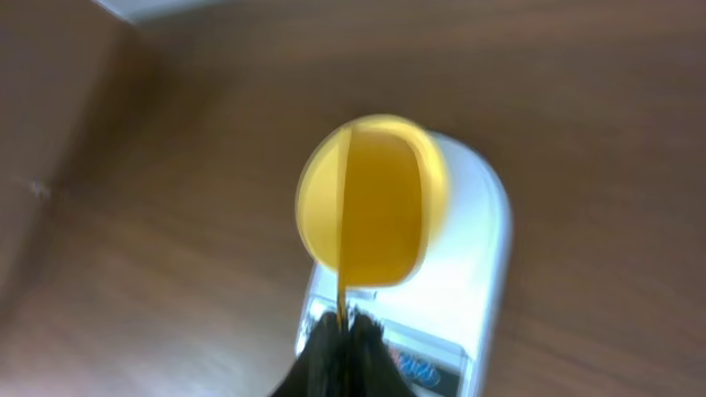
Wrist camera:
<question>what is distance of the surface at (132, 258) to the camera
Options: 357 millimeters | 525 millimeters</question>
<answer>525 millimeters</answer>
<question>Checking: how far is the surface at (33, 276) from my camera right now?
Options: 370 millimeters | 666 millimeters</question>
<answer>666 millimeters</answer>
<question>Compare the depth of the surface at (539, 336) and the surface at (434, 60); which is closer to the camera?
Options: the surface at (434, 60) | the surface at (539, 336)</question>
<answer>the surface at (539, 336)</answer>
<question>how far away is the surface at (235, 330) from the camera in this shot
Options: 208 millimeters | 388 millimeters | 60 millimeters | 112 millimeters</question>
<answer>388 millimeters</answer>
<question>Could you estimate how far the surface at (427, 329) is from the camera?
Options: 146 millimeters | 904 millimeters | 493 millimeters | 268 millimeters</question>
<answer>268 millimeters</answer>
